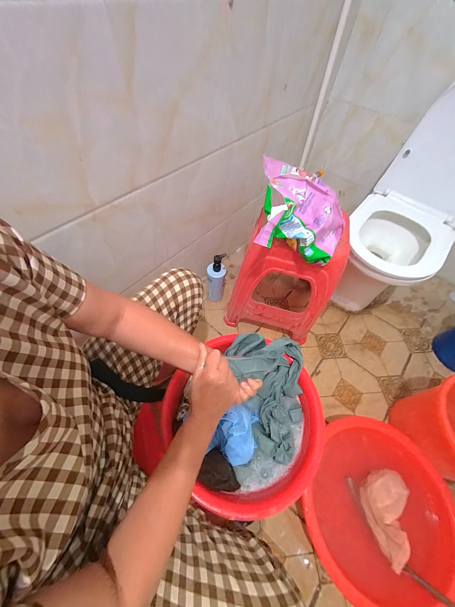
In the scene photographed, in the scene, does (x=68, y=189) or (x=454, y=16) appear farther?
(x=454, y=16)

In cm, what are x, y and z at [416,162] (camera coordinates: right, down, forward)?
(72.6, -54.1, 82.7)

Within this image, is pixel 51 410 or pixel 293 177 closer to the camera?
pixel 51 410

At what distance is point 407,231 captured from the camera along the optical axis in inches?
35.39

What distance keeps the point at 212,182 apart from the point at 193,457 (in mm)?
825

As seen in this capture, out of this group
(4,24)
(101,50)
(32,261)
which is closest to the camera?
(32,261)

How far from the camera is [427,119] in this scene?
2.439 ft

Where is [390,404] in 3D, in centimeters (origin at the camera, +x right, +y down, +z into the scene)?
(65.1, 40.2, 86.2)

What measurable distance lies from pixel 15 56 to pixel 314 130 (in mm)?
1144

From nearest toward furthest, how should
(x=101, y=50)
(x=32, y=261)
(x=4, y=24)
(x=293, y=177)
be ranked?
(x=32, y=261) → (x=4, y=24) → (x=101, y=50) → (x=293, y=177)

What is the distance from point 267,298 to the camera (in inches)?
43.74

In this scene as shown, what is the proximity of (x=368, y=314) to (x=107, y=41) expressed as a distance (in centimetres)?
125.0

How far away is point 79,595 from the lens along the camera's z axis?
207 millimetres

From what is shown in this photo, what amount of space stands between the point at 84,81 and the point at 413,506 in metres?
1.312

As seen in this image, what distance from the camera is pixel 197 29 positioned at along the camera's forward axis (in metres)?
0.438

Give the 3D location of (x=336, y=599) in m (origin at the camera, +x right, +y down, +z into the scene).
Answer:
(0.308, 0.836, 0.608)

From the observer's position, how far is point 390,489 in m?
0.658

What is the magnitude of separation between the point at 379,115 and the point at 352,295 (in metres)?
0.814

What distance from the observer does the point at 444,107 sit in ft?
2.309

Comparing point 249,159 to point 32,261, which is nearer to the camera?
point 32,261

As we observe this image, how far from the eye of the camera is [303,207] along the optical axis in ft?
1.770

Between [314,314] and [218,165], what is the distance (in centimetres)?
63.4

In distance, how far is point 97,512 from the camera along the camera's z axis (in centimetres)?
31.0
